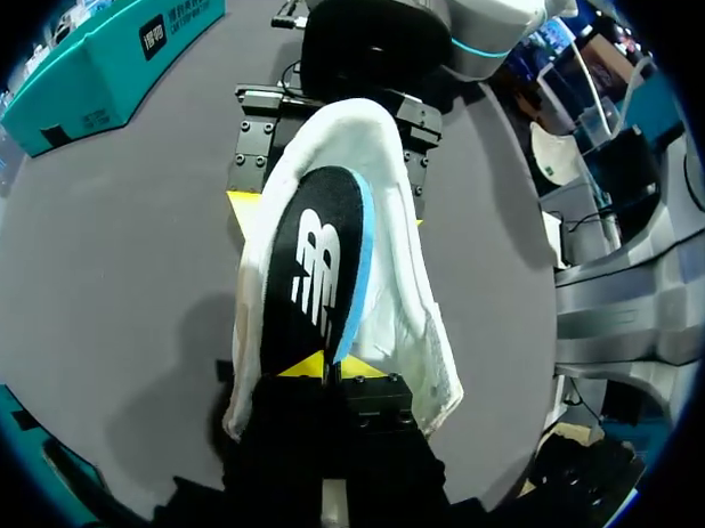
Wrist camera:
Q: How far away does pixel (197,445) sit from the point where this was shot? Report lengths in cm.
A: Close to 12 centimeters.
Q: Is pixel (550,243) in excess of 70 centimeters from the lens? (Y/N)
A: N
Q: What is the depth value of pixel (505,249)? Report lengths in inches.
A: Around 10 inches.
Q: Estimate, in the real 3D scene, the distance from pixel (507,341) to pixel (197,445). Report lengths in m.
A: Straight line: 0.33 meters.
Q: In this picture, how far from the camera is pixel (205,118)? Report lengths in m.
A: It's roughly 0.18 meters from the lens.
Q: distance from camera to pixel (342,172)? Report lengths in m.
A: That's 0.10 meters.
